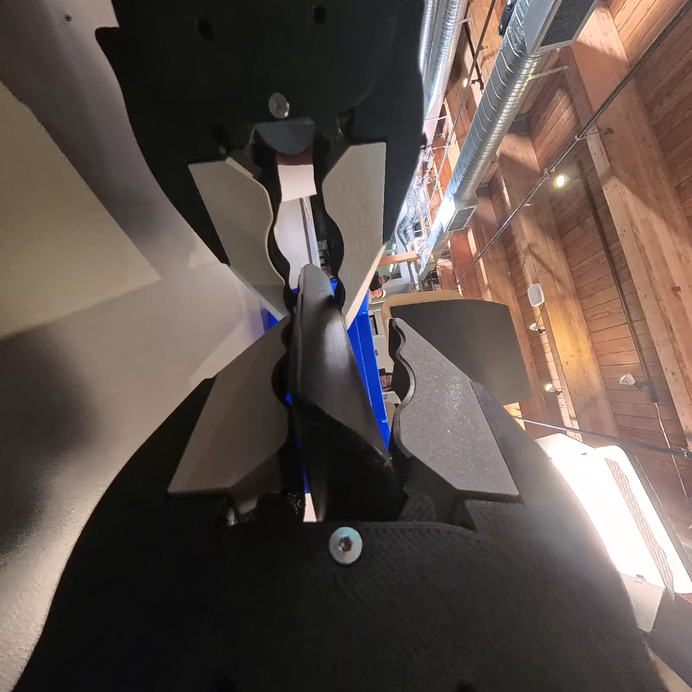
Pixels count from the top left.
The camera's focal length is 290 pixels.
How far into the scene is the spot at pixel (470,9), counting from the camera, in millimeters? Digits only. 4009
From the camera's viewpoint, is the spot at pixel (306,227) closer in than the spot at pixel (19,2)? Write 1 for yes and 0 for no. 0
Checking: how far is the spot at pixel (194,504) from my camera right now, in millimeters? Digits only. 60
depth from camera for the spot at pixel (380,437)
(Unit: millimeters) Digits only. 69
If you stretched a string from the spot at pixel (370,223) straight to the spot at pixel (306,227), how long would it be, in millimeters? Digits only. 587
